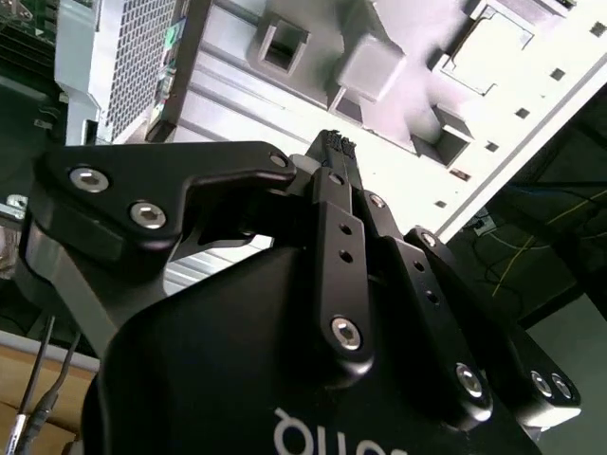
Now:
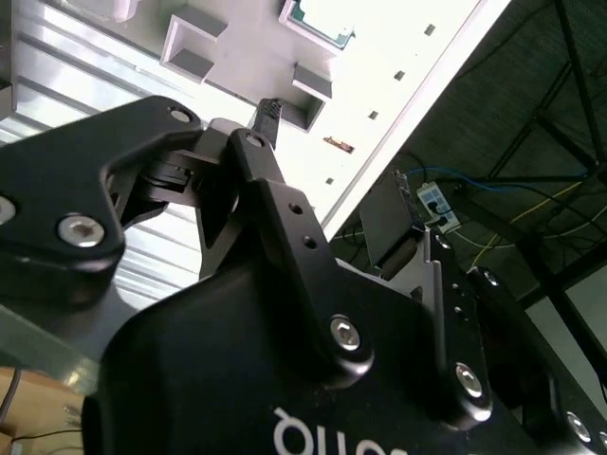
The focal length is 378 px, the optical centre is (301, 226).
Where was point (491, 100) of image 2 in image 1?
hidden
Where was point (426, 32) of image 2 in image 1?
[553, 76]
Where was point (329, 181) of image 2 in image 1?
[441, 204]
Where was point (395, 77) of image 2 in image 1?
[518, 114]
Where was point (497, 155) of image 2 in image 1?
[536, 160]
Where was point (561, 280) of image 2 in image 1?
[603, 281]
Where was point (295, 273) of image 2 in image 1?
on the gripper
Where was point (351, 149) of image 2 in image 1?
[467, 177]
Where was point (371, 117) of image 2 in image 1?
[489, 148]
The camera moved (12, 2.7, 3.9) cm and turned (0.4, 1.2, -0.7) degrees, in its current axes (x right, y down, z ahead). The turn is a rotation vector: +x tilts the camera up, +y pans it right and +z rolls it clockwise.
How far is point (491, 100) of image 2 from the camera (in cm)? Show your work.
In image 1: hidden, so can't triangulate
Depth by eye ≈ 112.4 cm
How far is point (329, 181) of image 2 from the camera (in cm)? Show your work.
In image 1: (441, 204)
Lens distortion: small
Without the rotation = (441, 204) rotated by (-0.4, -1.2, 0.7) degrees = (432, 208)
Disparity in x = 432 - 329 = 103 px
Pixels from centre = 432 - 301 = 131 px
Depth = (focal length · move right - pixels from centre · move ahead) / disparity = (378 · 12 - 131 · 3.9) / 103 = (4536 - 510.9) / 103 = 4025.1 / 103 = 39.1 cm
